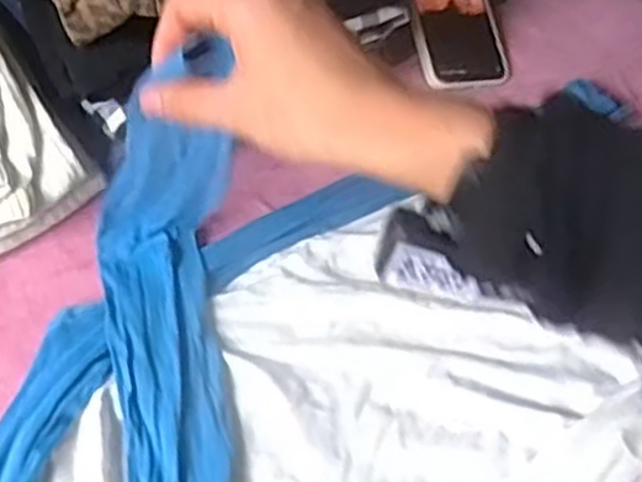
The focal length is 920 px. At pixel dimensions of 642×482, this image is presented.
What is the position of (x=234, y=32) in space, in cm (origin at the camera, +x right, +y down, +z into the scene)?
(-3.7, -8.8, 38.1)

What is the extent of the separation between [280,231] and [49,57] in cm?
21.9

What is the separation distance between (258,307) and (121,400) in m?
0.120

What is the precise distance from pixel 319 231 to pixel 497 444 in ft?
0.628

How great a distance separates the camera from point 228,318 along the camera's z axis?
64.6 centimetres

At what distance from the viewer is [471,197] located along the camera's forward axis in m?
0.360

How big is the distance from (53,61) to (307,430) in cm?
32.5

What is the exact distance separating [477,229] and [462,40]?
1.627ft

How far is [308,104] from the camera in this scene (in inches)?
14.52

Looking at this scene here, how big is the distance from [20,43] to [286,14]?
0.396m

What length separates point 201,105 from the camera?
1.308 ft

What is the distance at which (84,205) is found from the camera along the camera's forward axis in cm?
67.0

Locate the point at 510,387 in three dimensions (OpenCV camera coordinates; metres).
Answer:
(0.128, 0.100, 0.673)

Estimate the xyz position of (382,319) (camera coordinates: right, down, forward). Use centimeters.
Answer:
(4.1, 5.5, 67.2)

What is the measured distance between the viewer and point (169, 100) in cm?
40.3

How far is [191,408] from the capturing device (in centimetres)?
60.6

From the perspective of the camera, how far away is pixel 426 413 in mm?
647

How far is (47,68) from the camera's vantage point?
67.0 cm
